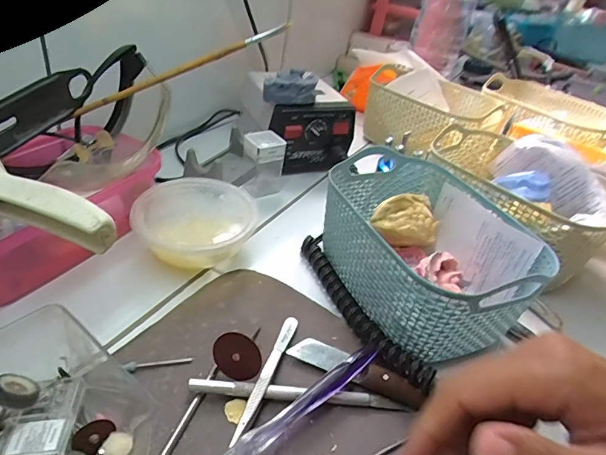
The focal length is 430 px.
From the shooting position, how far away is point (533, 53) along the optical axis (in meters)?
1.105

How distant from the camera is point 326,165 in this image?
533mm

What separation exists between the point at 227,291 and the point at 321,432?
0.426ft

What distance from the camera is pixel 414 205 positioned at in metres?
0.383

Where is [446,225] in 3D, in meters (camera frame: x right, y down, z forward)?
(0.129, -0.002, 0.404)

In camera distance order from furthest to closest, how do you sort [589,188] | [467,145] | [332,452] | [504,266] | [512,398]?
[467,145]
[589,188]
[504,266]
[332,452]
[512,398]

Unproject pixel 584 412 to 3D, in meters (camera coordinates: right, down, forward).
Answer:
(0.109, 0.072, 0.177)

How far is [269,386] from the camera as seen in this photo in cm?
27.4

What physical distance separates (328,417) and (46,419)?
0.535ft

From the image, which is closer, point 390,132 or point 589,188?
point 589,188

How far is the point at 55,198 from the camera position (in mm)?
248

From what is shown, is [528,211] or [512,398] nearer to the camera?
[512,398]

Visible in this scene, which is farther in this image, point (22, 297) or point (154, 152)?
point (154, 152)

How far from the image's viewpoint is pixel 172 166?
0.483 meters

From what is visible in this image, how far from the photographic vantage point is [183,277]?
35.3 cm

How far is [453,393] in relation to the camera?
0.646ft

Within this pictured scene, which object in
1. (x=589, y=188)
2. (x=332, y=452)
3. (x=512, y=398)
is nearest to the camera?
(x=512, y=398)

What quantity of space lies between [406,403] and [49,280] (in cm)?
27.3

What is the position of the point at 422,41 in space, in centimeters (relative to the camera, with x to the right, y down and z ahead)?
(19.1, -30.1, 71.5)

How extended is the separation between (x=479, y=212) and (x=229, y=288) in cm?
21.5

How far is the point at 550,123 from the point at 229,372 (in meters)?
0.523

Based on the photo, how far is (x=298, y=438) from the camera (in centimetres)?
26.1

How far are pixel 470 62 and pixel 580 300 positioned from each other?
75.9 cm
